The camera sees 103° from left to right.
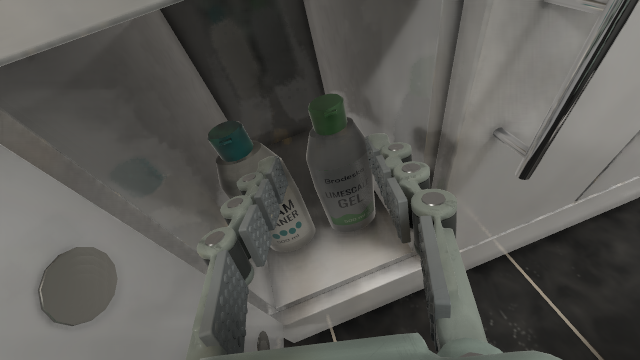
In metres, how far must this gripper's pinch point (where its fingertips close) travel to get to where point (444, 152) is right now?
0.105

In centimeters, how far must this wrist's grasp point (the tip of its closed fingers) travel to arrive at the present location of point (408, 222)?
6.3

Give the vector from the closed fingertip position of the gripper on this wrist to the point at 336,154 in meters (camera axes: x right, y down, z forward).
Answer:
(0.014, -0.023, 0.114)

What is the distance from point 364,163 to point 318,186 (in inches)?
2.40

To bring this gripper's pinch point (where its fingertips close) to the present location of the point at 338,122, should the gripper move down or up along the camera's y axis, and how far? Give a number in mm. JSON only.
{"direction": "up", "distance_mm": 52}

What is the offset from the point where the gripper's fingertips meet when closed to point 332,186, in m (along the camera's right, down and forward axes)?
(0.012, 0.011, 0.147)

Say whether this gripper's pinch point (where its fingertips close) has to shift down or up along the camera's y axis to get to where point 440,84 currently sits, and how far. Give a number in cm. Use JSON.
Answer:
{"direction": "up", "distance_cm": 5.8}

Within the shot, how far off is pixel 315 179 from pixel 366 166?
0.200 feet

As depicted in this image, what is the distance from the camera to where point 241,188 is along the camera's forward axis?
0.448 ft

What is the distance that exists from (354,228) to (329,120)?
0.191 metres

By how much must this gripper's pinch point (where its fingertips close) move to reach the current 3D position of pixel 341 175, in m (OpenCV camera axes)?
(0.021, -0.002, 0.135)

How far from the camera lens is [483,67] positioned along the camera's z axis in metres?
0.138

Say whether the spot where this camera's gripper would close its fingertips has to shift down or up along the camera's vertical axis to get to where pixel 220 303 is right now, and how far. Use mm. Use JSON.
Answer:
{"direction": "down", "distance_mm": 40}

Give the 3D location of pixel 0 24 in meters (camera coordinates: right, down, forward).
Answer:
(-0.092, -0.045, 0.074)

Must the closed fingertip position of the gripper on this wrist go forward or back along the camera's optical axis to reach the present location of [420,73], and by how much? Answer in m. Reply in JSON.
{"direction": "forward", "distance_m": 0.019}

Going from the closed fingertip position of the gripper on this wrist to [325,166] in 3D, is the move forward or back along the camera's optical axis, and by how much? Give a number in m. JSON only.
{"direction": "forward", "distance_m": 0.123}

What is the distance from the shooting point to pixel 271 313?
347 millimetres

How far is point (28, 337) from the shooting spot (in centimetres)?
8.9

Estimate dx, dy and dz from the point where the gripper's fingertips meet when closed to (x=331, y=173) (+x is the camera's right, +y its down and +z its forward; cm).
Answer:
(1.0, -0.4, 13.1)

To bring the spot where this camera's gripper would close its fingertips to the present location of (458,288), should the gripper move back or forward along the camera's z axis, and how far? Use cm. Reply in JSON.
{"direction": "back", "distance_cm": 8.5}
